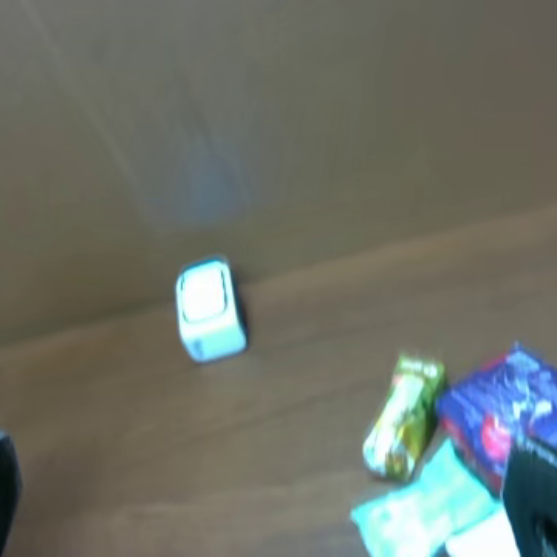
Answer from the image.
does the gripper need to shift left to line up with the teal packet
Answer yes or no. no
Am I supposed to move up or down in my camera frame to point at the teal packet? down
Along the approach direction, how far must the gripper still advance to reach the teal packet (inches)? A rough figure will do. roughly 10 in
